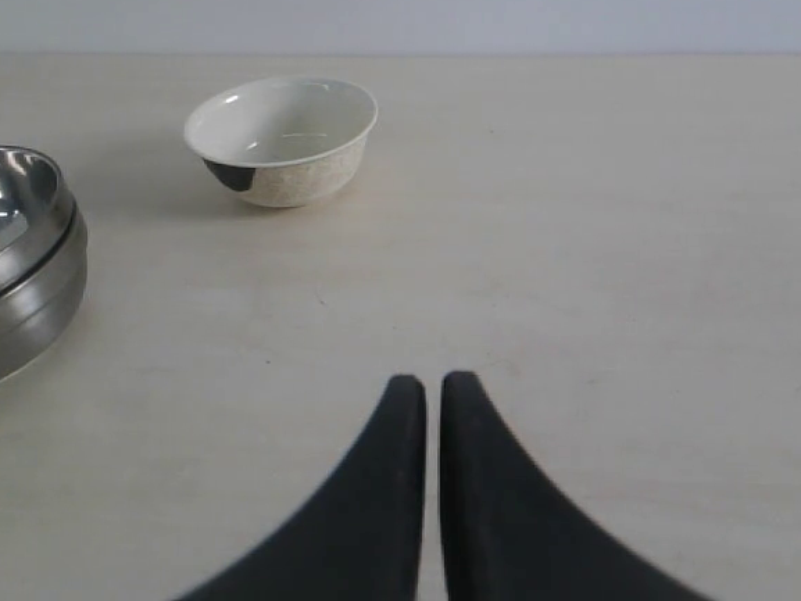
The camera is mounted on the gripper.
### How much left-right adjustment before the fingers are lined up with the small cream-white bowl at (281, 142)?
108 mm to the left

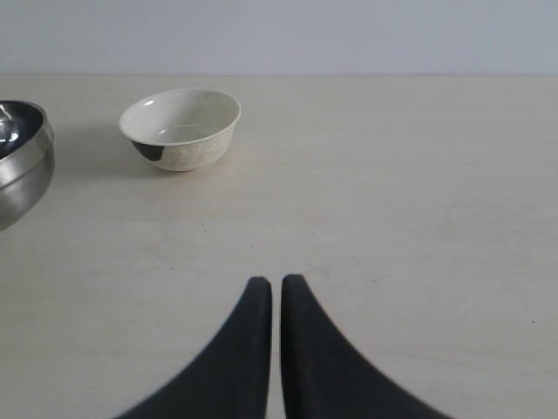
### How much left-right adjustment before the fingers are lined up with the white bowl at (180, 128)?
108 mm to the left

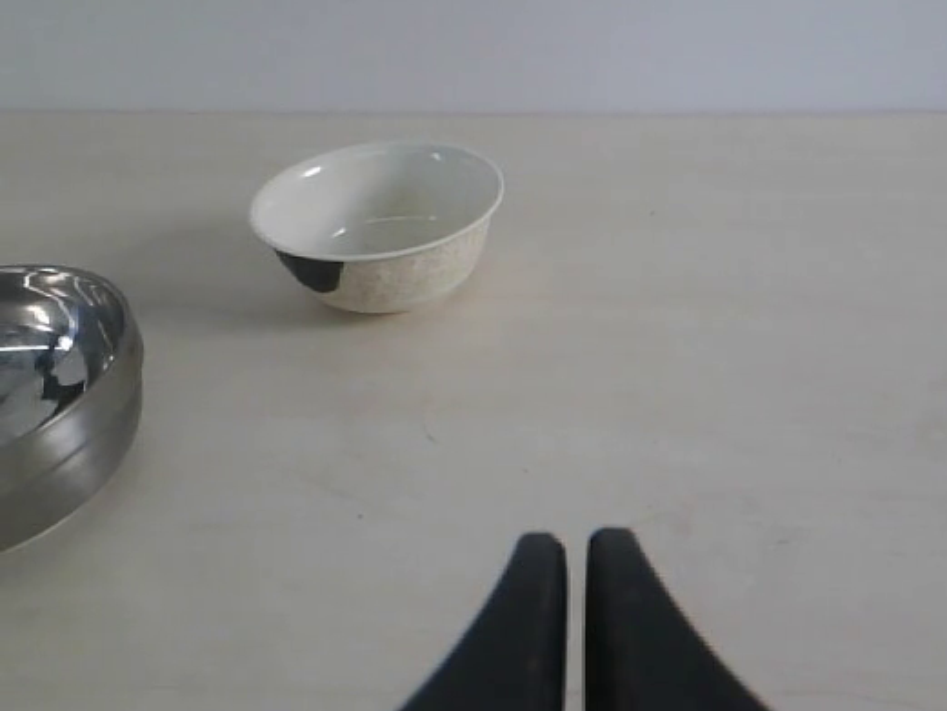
### How much left-right adjustment before the fingers are lined up with the white bowl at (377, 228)?
108 mm to the left

